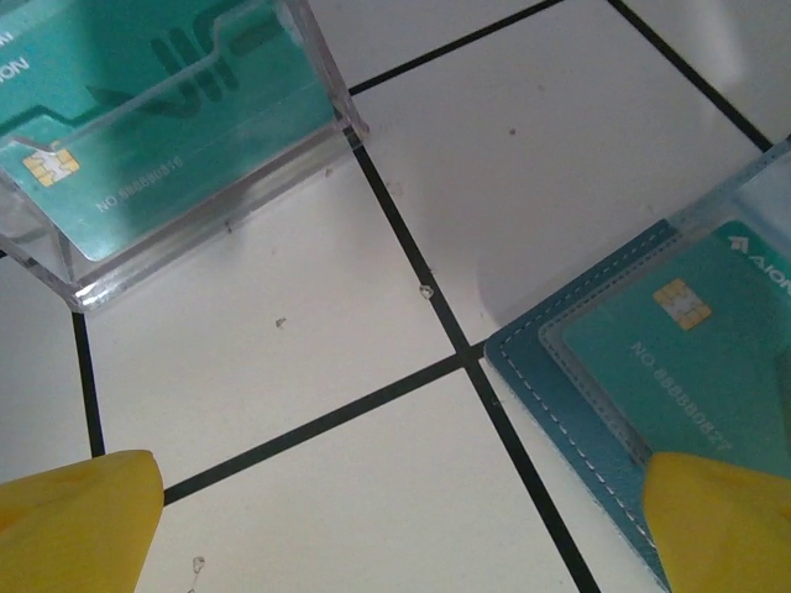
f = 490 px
Question: Operator check: the teal chip card @ (136, 88) left or right of TCP?
Answer: left

Question: In the camera on the hand, the teal chip card @ (136, 88) is how much up or down from the gripper center line? Use millimetres. Use signs: + is down.
Answer: -65

Question: How far ahead of the fingertips is the teal chip card @ (136, 88), measured along the gripper's pointing direction? Use millimetres.
Answer: 72

